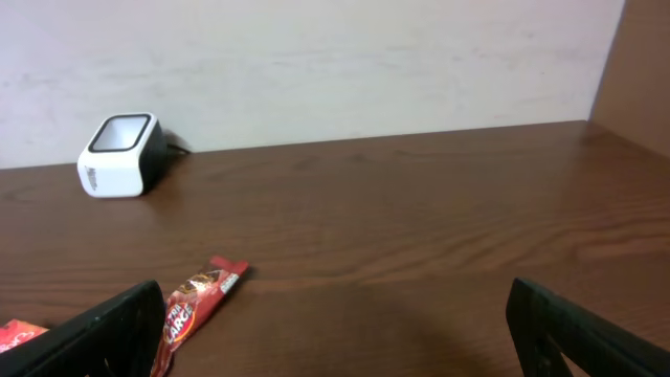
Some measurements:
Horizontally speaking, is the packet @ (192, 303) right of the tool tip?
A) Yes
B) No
B
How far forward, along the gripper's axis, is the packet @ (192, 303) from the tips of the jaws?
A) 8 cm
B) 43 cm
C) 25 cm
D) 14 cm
D
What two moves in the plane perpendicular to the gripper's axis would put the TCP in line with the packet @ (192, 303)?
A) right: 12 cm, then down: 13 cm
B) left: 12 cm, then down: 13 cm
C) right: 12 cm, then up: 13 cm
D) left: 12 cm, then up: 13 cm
B
